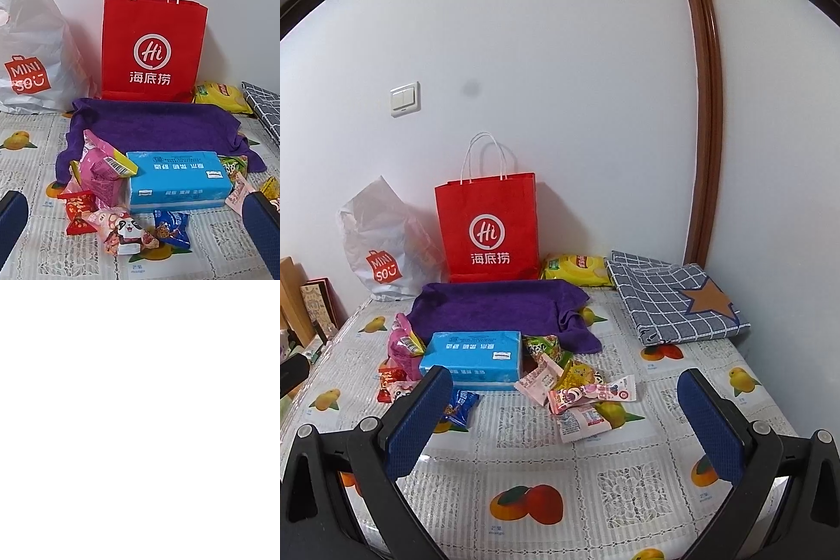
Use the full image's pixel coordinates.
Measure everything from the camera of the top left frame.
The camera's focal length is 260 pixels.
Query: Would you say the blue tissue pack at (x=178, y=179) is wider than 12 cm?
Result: No.
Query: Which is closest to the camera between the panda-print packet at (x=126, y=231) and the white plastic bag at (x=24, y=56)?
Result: panda-print packet
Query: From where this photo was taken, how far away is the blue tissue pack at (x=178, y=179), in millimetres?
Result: 361
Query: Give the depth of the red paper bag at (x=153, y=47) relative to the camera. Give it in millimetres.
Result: 559
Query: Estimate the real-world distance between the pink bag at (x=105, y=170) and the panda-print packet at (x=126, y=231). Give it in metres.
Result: 0.092
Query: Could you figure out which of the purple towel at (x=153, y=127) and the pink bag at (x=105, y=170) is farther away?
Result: purple towel
